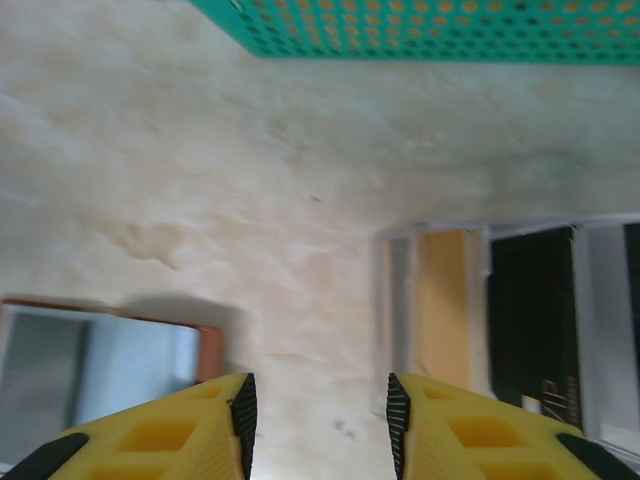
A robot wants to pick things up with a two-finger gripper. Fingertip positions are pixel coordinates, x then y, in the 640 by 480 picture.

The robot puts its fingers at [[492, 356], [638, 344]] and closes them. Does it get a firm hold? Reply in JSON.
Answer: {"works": true}

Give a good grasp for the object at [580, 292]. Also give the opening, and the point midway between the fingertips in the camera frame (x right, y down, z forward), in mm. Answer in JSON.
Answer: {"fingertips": [[512, 321], [615, 325]], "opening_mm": 40, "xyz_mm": [104, 34, 167]}

